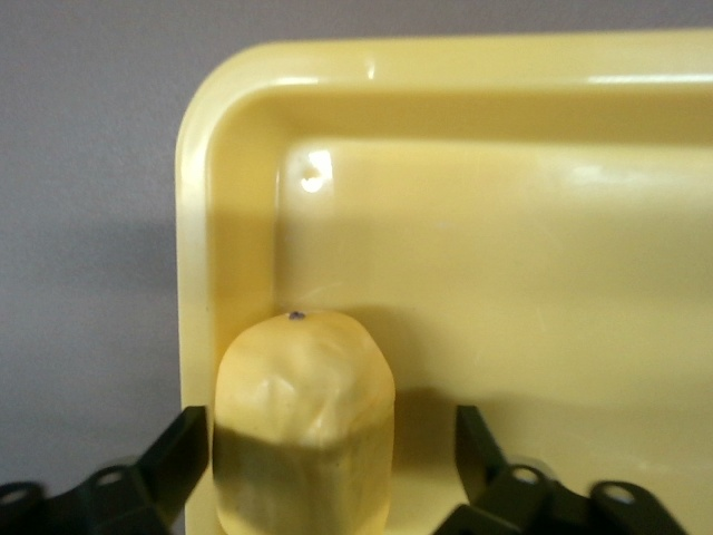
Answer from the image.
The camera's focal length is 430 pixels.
At which pixel can you see the tray, and how far away, in meters?
(x=501, y=222), 0.153 meters
How far is the point at (x=323, y=401) from where the picture was taken (meters)?
0.129 meters
distance from camera to the tan potato (meters)?
0.128 meters
